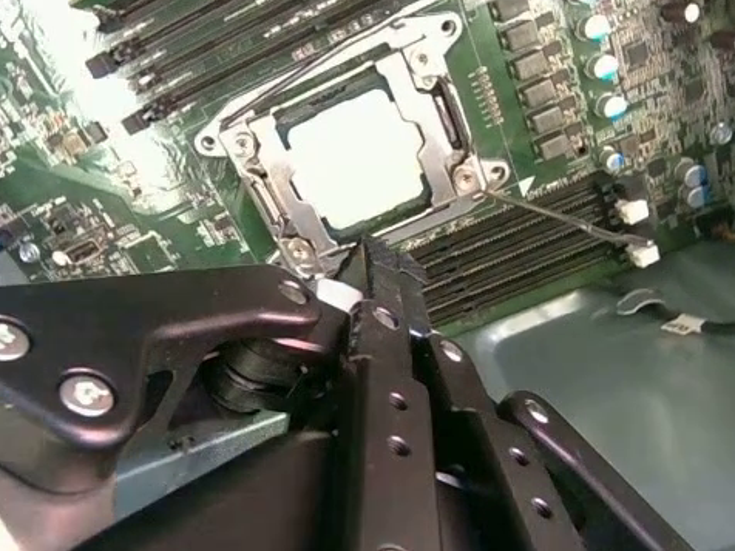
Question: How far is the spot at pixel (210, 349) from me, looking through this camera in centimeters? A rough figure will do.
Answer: 9 centimeters.

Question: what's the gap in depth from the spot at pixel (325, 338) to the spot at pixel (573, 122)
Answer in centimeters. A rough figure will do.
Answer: It's 12 centimeters deeper.

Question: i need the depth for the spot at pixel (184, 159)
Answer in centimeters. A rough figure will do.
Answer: Maybe 23 centimeters.

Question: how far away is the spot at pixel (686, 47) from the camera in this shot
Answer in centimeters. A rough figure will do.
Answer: 22 centimeters or so.

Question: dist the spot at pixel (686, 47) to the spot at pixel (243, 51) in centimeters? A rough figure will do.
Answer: I get 16 centimeters.

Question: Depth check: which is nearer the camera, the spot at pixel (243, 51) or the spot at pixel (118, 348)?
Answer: the spot at pixel (118, 348)

